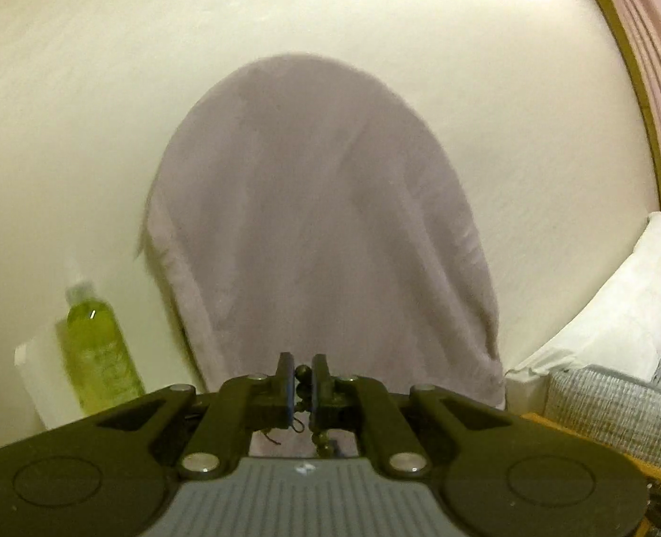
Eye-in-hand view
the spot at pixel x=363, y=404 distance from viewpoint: 85 millimeters
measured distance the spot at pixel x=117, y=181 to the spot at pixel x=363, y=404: 330 millimeters
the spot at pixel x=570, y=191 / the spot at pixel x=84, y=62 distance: 1003 millimeters
